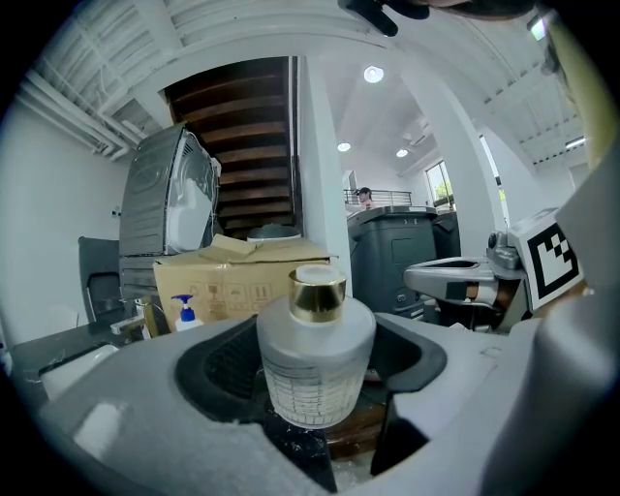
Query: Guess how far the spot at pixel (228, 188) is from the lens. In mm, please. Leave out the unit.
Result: 1775
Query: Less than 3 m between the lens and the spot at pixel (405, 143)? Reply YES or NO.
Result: NO
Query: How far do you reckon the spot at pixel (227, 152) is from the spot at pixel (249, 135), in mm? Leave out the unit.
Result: 383
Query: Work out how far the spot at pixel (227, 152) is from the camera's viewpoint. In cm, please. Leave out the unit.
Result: 140.6
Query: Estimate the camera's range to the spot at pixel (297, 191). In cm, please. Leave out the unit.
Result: 194.7
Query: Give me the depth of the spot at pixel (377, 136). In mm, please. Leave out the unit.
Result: 4676
